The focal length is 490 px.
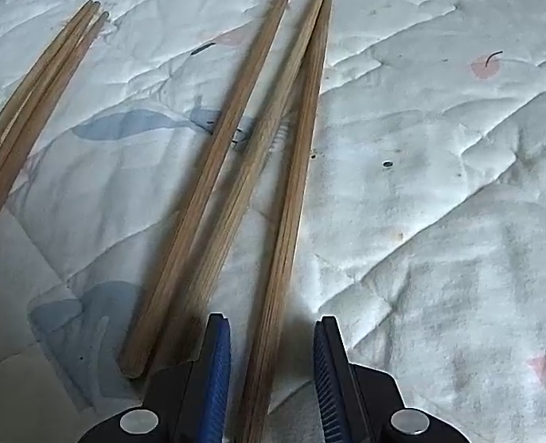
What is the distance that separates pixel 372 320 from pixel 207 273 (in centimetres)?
4.9

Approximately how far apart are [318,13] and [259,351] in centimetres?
17.9

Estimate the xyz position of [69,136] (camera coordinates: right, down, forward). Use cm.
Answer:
(-8.8, -3.7, 19.8)

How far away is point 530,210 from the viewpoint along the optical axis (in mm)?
144

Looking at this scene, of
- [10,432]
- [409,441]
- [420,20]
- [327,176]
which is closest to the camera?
[409,441]

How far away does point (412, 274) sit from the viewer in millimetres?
136

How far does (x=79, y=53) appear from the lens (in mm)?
242

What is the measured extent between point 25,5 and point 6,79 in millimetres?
117

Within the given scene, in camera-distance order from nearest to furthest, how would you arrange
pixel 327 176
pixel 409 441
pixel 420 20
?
pixel 409 441 → pixel 327 176 → pixel 420 20

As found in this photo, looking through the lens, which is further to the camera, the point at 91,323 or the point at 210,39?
the point at 210,39

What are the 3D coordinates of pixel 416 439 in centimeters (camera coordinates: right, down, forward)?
(2.4, 3.6, 7.3)

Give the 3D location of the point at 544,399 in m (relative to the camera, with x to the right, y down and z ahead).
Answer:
(0.069, 0.046, 0.105)

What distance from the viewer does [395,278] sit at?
0.137 m

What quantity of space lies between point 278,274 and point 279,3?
169 millimetres

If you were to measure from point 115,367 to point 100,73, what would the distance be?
15.7cm

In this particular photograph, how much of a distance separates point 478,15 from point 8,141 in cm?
24.3

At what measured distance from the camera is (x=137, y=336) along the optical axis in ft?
0.427

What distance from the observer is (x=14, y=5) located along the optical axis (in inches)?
12.52

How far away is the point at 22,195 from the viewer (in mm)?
178

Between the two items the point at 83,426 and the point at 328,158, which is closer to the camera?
the point at 83,426

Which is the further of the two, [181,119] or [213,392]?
[181,119]

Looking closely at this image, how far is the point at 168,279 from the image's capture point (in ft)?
0.463

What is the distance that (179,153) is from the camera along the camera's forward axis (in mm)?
181
